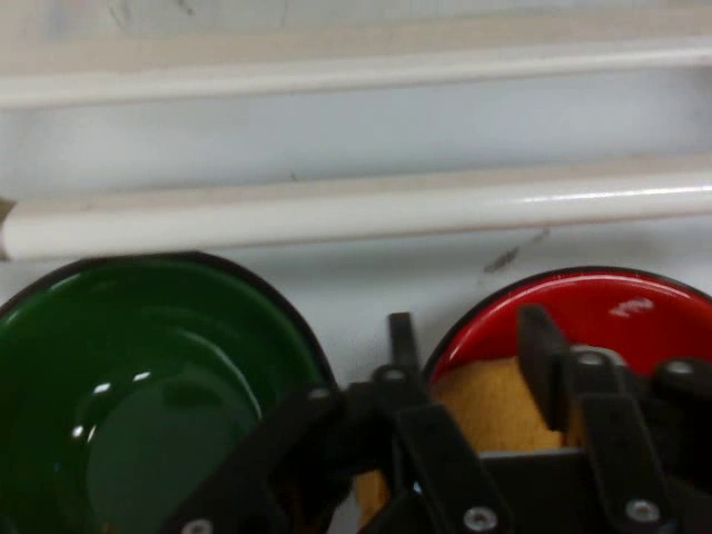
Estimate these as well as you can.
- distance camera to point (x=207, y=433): 290 millimeters.
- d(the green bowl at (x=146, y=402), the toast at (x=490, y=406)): 151 millimeters.
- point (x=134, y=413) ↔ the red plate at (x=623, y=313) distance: 205 millimeters.
